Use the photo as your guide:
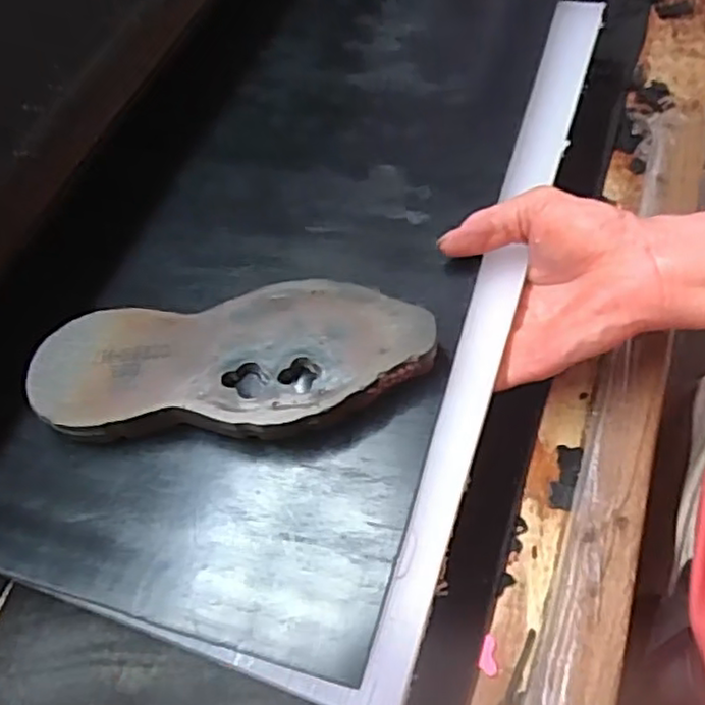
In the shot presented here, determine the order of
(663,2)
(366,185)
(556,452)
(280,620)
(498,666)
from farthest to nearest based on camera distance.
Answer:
(663,2) → (366,185) → (556,452) → (498,666) → (280,620)

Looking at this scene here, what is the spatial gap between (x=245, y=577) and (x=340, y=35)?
1.345 feet

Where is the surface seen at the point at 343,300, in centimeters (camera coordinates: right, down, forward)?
(-0.4, -2.7, 35.6)

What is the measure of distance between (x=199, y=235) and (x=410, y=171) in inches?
5.45

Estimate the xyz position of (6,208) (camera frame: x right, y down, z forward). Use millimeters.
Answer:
(-220, -92, 439)

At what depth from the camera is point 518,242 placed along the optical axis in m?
0.385

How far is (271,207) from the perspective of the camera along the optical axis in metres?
0.437

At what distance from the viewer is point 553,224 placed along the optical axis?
0.361m

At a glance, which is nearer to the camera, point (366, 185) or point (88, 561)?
point (88, 561)

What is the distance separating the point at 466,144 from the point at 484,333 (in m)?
0.143

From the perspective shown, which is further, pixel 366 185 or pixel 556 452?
pixel 366 185

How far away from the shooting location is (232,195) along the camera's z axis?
44.8 centimetres

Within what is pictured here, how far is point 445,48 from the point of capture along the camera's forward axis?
1.661 ft

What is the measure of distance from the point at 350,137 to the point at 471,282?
151 mm

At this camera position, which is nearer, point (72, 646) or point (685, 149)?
point (72, 646)

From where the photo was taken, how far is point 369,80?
0.492m

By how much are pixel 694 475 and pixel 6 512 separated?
1.266 ft

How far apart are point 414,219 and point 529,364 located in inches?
4.52

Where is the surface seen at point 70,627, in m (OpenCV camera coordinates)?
(-0.142, 0.139, 0.349)

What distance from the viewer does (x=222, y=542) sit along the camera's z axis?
0.318 meters

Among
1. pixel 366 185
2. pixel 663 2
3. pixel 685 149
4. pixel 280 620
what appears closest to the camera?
pixel 280 620

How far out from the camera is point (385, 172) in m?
0.441

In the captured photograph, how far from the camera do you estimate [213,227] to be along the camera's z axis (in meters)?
0.432
